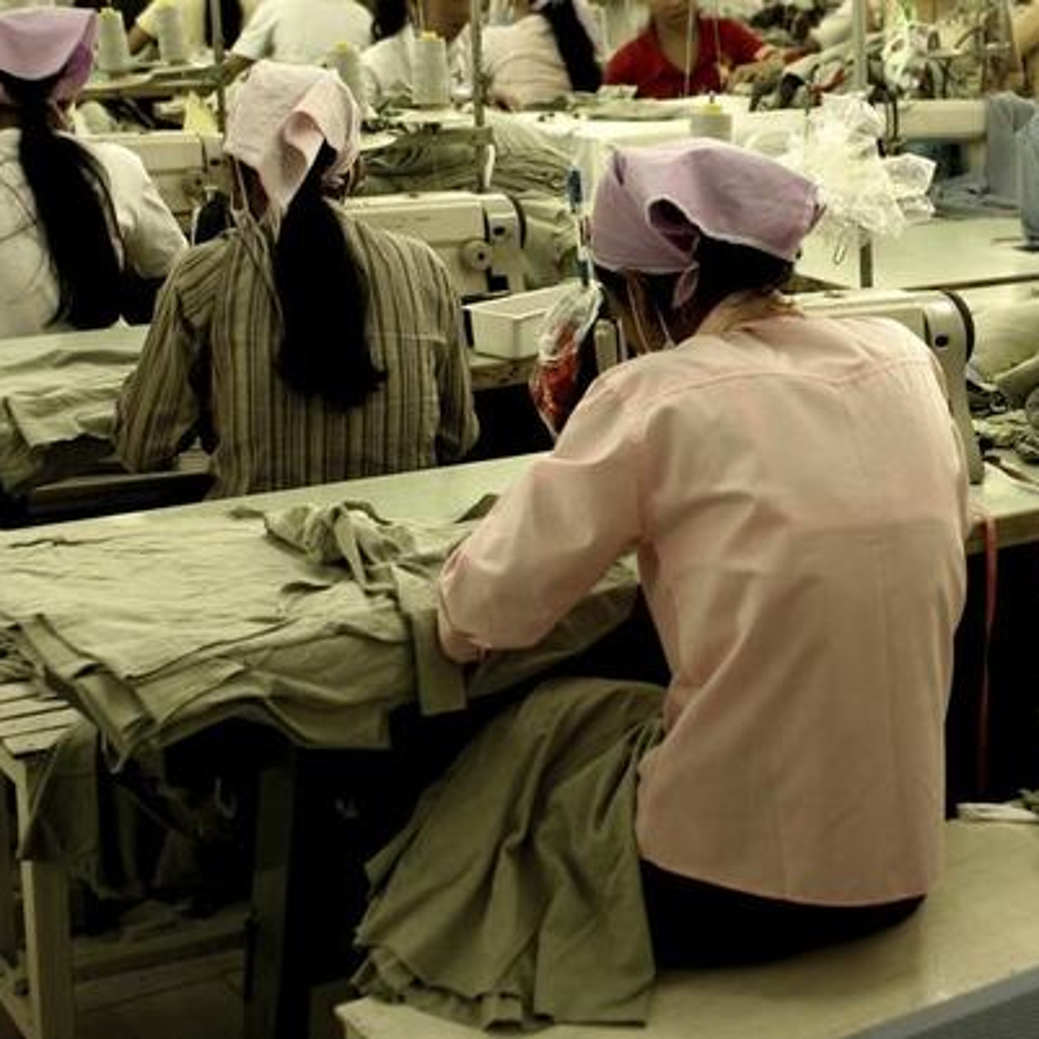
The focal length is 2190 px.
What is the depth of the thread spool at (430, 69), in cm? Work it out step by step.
Opposite edges: (429, 32), (430, 107)
True span: about 21.1 cm
Apparent span = sqrt((430 - 429)^2 + (107 - 32)^2) = 75 px
Distance from the camera = focal length * true span / apparent span = 2190 * 21.1 / 75 = 616.1 cm
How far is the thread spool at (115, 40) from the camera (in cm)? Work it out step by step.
Opposite edges: (112, 8), (109, 73)
True span: about 18.3 cm
Apparent span = sqrt((112 - 109)^2 + (73 - 8)^2) = 65 px
Distance from the camera = focal length * true span / apparent span = 2190 * 18.3 / 65 = 616.6 cm
